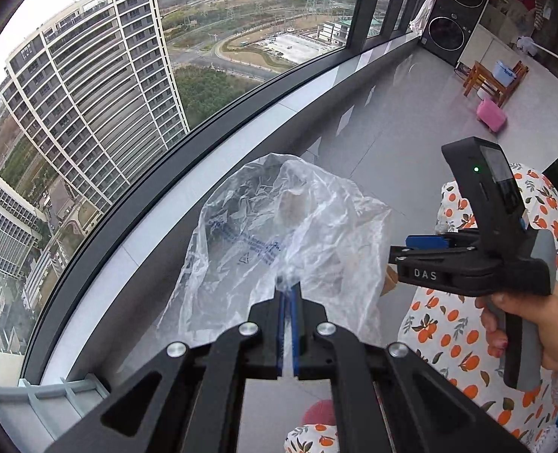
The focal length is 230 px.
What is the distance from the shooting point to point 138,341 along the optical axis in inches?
26.38

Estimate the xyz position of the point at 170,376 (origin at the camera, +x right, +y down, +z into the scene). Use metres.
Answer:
(-0.034, 0.046, 0.054)

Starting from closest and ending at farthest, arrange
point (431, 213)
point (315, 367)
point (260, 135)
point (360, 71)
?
point (315, 367) → point (260, 135) → point (431, 213) → point (360, 71)

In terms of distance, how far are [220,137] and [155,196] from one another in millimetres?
308

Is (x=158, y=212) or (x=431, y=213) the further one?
(x=431, y=213)

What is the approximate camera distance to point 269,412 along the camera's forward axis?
58.5 centimetres

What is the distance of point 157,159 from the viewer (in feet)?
2.337

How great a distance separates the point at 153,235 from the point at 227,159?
0.354 m

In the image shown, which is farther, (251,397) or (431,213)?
(431,213)

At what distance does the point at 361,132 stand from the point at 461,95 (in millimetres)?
1824

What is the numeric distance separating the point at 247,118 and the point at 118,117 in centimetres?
48.4

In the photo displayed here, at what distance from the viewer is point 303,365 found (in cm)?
6.7

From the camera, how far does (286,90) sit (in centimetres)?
90.8

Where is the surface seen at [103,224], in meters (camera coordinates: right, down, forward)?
(-0.581, -0.006, 0.601)

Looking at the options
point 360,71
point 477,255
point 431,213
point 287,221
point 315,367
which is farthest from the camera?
point 360,71

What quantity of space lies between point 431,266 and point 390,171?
1039mm

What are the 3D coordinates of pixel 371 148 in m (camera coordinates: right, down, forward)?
(0.470, -0.400, 1.065)

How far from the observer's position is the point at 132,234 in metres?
0.631

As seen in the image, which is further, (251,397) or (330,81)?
(330,81)

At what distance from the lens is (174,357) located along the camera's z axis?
0.206 feet

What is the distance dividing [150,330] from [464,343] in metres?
0.903

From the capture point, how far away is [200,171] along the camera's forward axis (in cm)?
73.3

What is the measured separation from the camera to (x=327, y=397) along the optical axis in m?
0.606
